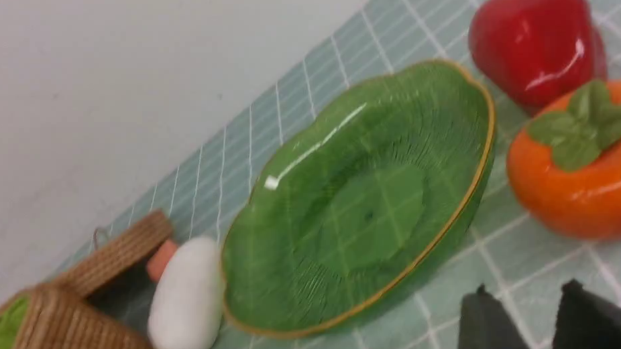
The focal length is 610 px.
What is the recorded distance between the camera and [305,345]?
0.42 metres

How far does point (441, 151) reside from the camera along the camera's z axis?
0.45 meters

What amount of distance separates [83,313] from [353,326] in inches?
9.30

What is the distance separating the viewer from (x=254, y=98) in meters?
0.81

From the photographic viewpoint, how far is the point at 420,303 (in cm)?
37.0

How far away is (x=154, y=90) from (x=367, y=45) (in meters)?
0.29

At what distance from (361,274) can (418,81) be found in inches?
6.34

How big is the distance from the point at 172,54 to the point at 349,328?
18.72 inches

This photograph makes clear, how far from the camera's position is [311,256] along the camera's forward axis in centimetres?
48.2

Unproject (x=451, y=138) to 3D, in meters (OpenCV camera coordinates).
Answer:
(0.103, -0.026, 0.449)

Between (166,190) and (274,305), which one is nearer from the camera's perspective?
(274,305)

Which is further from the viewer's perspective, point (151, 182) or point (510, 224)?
point (151, 182)

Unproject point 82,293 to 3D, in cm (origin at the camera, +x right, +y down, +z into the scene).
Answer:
(-21.6, 11.3, 57.0)

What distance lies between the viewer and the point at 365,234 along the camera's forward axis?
1.487ft

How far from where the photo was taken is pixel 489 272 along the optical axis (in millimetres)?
349

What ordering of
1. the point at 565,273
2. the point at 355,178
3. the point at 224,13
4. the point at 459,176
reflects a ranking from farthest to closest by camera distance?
the point at 224,13
the point at 355,178
the point at 459,176
the point at 565,273

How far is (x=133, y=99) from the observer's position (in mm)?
785

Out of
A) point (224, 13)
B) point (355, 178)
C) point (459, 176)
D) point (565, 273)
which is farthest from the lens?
point (224, 13)

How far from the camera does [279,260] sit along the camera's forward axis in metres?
0.49

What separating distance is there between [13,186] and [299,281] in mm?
574

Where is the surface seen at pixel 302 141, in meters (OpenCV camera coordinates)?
(-0.007, -0.030, 0.539)

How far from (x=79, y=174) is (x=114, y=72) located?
0.582 feet

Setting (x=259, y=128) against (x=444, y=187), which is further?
(x=259, y=128)
